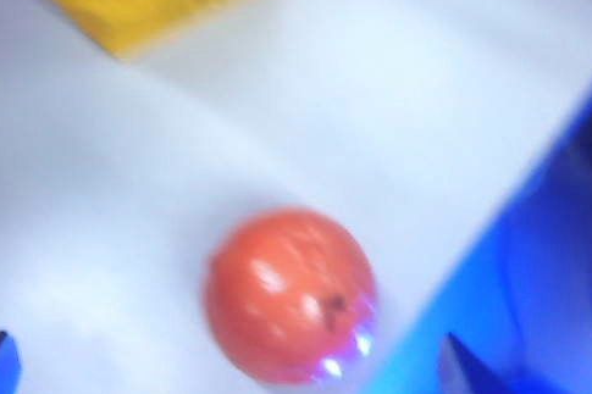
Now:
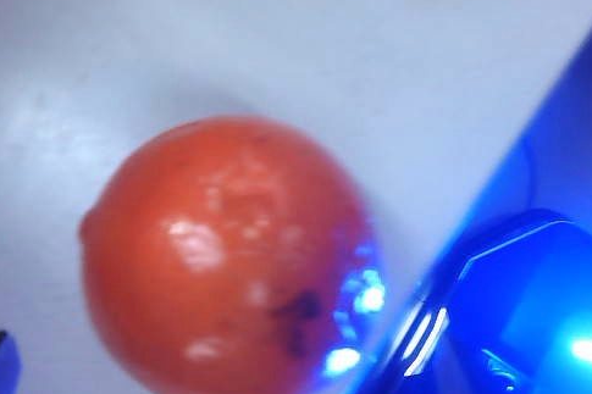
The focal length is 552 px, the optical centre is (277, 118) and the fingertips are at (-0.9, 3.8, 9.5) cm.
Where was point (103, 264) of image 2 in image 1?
[225, 279]
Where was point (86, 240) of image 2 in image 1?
[215, 264]
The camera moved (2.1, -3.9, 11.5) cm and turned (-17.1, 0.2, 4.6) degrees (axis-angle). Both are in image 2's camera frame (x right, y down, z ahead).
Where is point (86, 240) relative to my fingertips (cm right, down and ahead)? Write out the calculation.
Match in image 1: (215, 264)
Lens distortion: small
Without the rotation = (215, 264) rotated by (17.1, -0.2, -4.6) degrees = (220, 101)
Parallax in y = 101 − 240 = -139 px
Pixels from centre = 101 − 118 = -17 px
Depth = (focal length × move down − pixels from centre × move ahead) / parallax = (552 × (-3.9) − (-17) × 11.5) / (-139) = (-2152.8 − (-195.5)) / (-139) = -1957.3 / (-139) = 14.1 cm
Right of the camera = (x − centre x) × depth / focal length = (86 − 277) × 14.1 / 552 = -4.9 cm
Down from the camera = (y − centre y) × depth / focal length = (240 − 118) × 14.1 / 552 = 3.1 cm
From the fingertips = (right, down, depth) − fingertips = (-4.9, 3.1, 14.1) − (-0.9, 3.8, 9.5) = (-4.0, -0.7, 4.6) cm
Between the fingers? no
